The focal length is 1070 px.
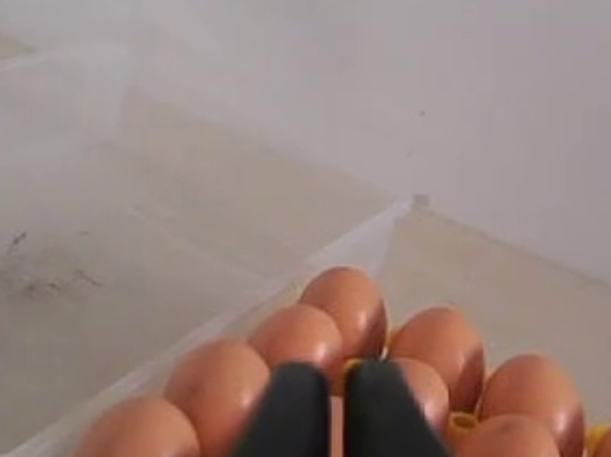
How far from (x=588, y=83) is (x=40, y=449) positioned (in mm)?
402

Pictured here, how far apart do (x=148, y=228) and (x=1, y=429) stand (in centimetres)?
19.3

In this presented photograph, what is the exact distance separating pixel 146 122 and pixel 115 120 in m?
0.022

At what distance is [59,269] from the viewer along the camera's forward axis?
0.553 metres

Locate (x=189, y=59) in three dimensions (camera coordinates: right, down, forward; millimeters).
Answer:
(-83, -121, 764)

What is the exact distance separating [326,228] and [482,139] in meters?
0.116

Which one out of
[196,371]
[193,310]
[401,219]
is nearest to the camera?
[196,371]

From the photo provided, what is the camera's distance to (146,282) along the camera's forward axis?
56.0cm

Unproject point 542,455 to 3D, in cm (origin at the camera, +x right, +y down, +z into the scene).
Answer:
(8.1, 7.7, 36.8)

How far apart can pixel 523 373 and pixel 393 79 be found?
1.057 ft

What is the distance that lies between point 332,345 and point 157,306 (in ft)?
0.547

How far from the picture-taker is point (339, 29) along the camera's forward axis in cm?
69.6

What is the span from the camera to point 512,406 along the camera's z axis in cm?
39.5

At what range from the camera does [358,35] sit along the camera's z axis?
692 mm

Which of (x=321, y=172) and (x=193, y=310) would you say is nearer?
(x=193, y=310)

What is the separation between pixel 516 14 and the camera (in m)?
0.633

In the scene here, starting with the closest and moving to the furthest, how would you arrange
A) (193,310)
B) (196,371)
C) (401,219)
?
(196,371)
(193,310)
(401,219)

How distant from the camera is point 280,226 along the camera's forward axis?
0.654 m

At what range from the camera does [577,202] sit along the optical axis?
66.4 cm

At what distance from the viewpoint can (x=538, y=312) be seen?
0.632 m

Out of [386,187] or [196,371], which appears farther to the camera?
[386,187]

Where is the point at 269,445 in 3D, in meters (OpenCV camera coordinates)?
(-0.003, 0.019, 0.097)
